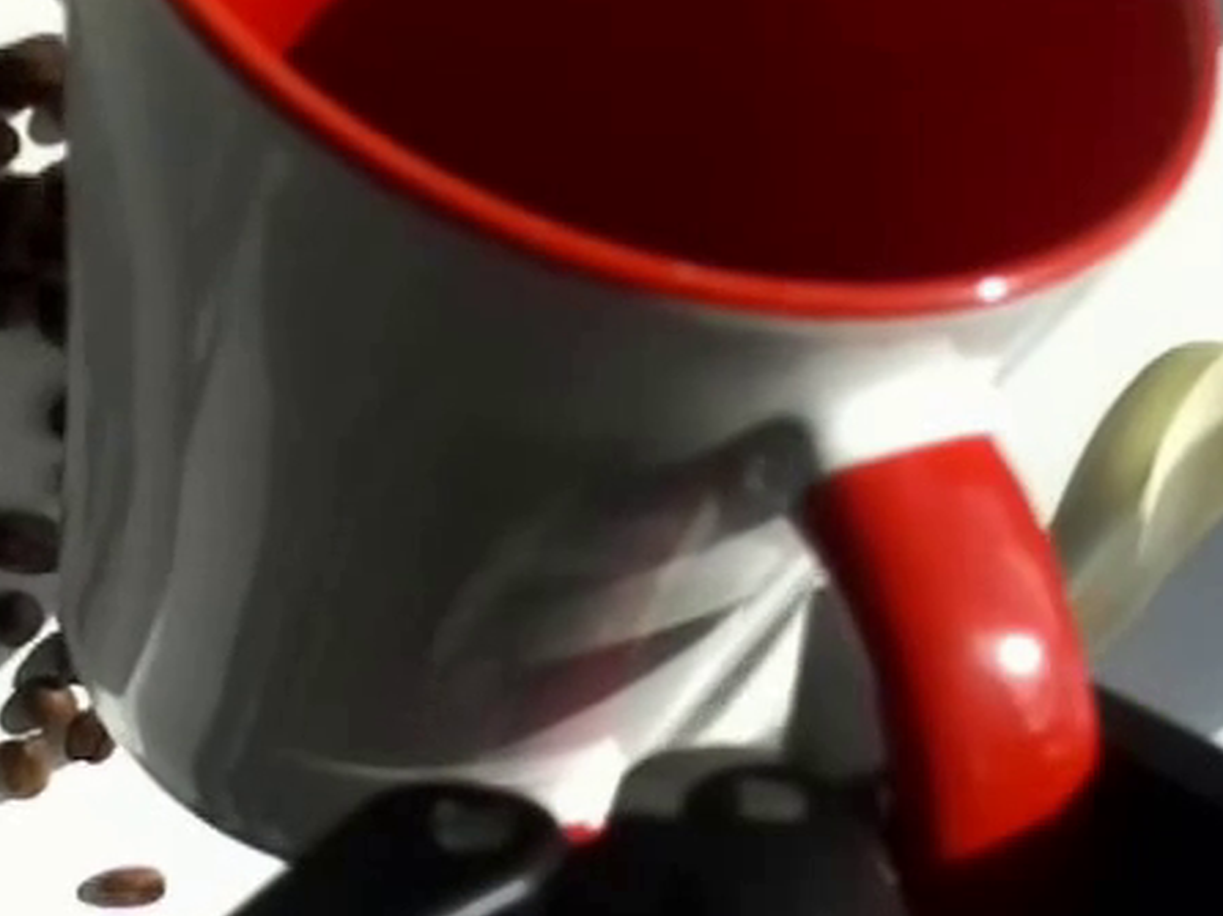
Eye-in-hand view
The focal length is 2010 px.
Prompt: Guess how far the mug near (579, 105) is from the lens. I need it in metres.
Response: 0.186 m or so.

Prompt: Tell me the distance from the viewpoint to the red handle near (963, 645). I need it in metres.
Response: Around 0.129 m.

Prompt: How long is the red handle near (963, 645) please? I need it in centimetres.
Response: My estimate is 2.6 cm.

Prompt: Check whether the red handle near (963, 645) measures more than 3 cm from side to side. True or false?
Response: false

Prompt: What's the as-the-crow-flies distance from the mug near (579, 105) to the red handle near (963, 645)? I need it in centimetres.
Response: It's about 7.7 cm.

